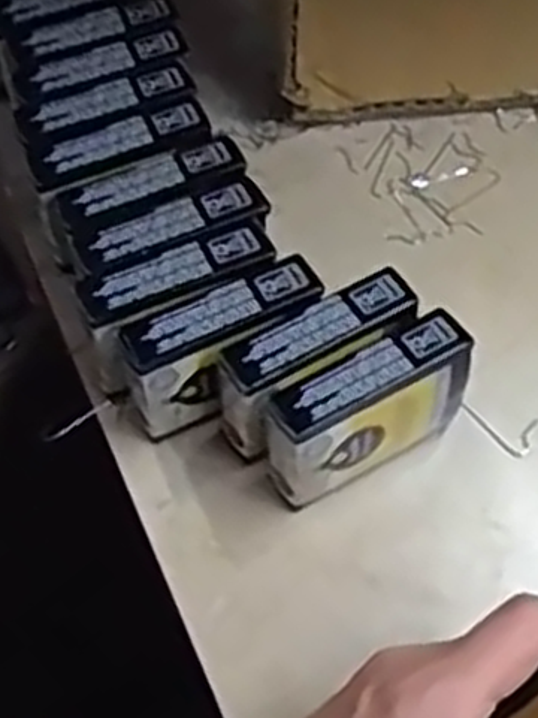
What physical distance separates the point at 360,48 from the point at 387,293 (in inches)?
7.07

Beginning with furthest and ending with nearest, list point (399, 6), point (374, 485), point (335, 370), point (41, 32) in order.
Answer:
point (399, 6), point (41, 32), point (374, 485), point (335, 370)

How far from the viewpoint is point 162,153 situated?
1.367ft

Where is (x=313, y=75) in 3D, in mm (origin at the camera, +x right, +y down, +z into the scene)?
(19, -127, 493)

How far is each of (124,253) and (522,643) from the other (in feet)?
0.624

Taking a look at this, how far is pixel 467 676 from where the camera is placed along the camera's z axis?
0.300 meters

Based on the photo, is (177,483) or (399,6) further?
(399,6)

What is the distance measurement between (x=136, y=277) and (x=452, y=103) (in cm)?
18.9

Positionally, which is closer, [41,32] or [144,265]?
[144,265]

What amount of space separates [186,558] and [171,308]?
9.2cm

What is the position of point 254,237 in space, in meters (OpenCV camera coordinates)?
(-0.005, -0.044, 0.397)

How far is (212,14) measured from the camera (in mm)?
525

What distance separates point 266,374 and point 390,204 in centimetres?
13.8

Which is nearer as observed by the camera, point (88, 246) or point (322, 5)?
point (88, 246)

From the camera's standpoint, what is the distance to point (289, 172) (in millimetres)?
481

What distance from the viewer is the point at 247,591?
1.275 ft

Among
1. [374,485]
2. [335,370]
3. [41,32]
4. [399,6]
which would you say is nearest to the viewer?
[335,370]

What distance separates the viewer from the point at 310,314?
379 millimetres

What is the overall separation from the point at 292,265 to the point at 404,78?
0.507 ft

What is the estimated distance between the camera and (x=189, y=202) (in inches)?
15.87

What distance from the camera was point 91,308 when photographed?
38.0cm

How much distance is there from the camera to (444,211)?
0.472 meters

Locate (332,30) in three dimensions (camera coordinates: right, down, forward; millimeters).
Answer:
(30, -155, 521)
